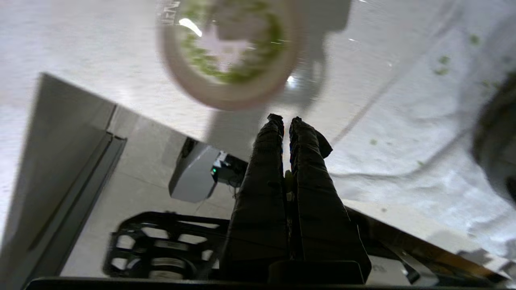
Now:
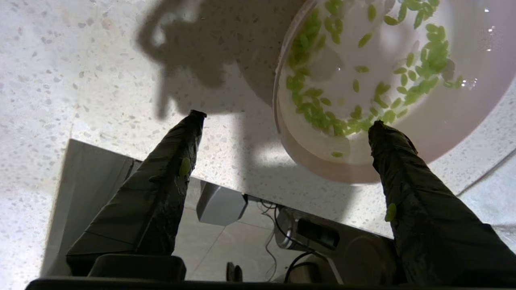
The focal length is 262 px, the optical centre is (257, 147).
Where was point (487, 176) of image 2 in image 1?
[345, 128]
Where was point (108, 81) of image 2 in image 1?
[65, 33]
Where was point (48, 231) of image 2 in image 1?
[23, 143]
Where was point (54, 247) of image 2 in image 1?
[28, 160]
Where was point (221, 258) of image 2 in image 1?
hidden
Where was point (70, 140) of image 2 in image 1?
[40, 72]
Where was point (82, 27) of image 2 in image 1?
out of view
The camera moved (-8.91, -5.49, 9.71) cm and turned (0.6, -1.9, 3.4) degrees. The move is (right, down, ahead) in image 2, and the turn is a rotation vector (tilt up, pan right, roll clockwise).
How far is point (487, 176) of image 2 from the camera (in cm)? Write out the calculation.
Same point in image 1: (345, 128)
Lens distortion: small
Corrected for the turn = (345, 128) rotated by (-0.6, 1.9, -3.4) degrees = (353, 125)
Parallax in x = 353 − 487 = -134 px
Pixels from centre = 353 − 257 = 96 px
Depth = (focal length × move right − pixels from centre × move ahead) / parallax = (262 × (-8.91) − 96 × 9.71) / (-134) = (-2334.42 − 932.16) / (-134) = -3266.58 / (-134) = 24.4 cm
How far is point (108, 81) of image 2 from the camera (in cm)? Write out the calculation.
Same point in image 1: (65, 33)
Lens distortion: small
Corrected for the turn = (65, 33) rotated by (-0.6, 1.9, -3.4) degrees = (73, 50)
Parallax in x = 73 − 108 = -35 px
Pixels from centre = 73 − 257 = -184 px
Depth = (focal length × move right − pixels from centre × move ahead) / parallax = (262 × (-8.91) − (-184) × 9.71) / (-35) = (-2334.42 − (-1786.64)) / (-35) = -547.78 / (-35) = 15.7 cm
